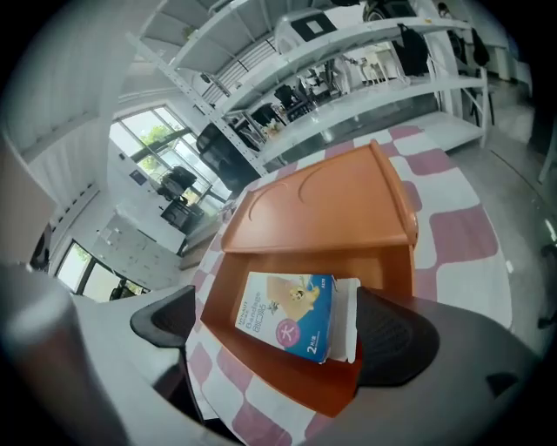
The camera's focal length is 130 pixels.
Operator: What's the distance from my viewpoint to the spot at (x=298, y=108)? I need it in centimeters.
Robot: I'd say 166.2 cm.
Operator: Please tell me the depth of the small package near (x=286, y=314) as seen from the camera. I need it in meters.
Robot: Roughly 0.132 m from the viewpoint.
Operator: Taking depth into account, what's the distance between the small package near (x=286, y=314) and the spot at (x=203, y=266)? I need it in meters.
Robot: The distance is about 0.353 m.
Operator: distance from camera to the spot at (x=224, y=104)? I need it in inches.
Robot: Its depth is about 20.0 in.
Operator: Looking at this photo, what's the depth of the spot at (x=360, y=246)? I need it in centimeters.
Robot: Maybe 9.1 cm.
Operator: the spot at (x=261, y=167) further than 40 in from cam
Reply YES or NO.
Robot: NO
